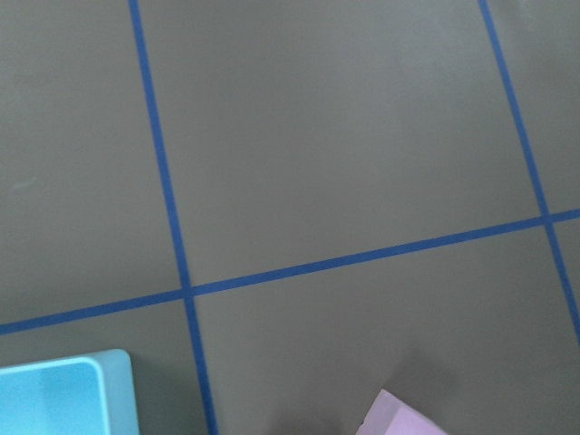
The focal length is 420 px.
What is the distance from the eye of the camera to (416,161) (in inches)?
18.55

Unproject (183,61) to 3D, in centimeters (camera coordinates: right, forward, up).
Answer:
(-11.8, 46.6, 17.5)

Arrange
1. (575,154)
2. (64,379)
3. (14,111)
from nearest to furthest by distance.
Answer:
(64,379)
(14,111)
(575,154)

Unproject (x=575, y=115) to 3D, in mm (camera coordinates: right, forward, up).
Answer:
(337, 494, 122)

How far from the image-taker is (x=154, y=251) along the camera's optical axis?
437 millimetres

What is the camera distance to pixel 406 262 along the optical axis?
17.94 inches

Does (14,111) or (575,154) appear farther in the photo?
(575,154)

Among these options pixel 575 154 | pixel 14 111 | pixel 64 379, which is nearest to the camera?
pixel 64 379

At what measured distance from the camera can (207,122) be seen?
459mm

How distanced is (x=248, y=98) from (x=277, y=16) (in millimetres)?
104

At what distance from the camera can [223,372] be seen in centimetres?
42.6

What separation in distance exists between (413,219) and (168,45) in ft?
1.093

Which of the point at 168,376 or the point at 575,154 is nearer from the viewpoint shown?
the point at 168,376

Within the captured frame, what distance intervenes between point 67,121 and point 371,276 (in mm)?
363

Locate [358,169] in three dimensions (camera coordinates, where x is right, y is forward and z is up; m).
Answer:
(0.076, 0.465, 0.056)

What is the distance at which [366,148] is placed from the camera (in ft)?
1.538

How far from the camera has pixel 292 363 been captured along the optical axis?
1.419ft

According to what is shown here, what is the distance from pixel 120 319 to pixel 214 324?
0.307 ft

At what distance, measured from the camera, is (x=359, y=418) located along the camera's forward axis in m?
0.431

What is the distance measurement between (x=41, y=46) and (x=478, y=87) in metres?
0.492

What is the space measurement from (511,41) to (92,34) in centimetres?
48.3

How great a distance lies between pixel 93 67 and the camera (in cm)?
45.7

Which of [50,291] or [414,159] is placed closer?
[50,291]
